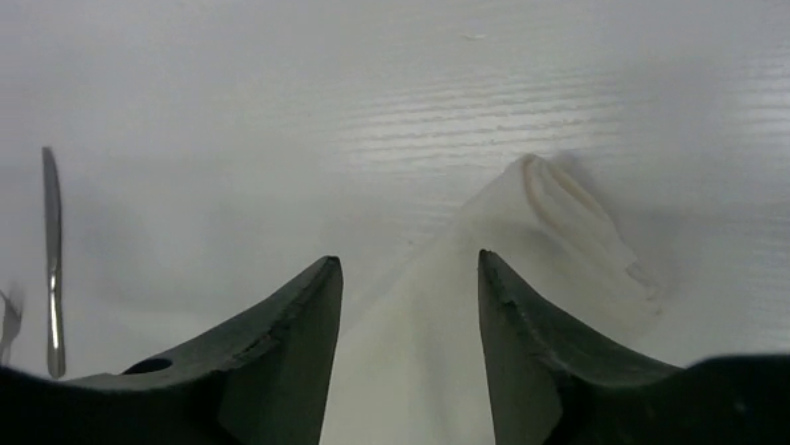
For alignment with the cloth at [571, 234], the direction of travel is right.
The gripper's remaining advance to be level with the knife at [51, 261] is thirteen centimetres.
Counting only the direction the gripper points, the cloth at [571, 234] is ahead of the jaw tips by four centimetres.
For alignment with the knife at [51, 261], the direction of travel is left.
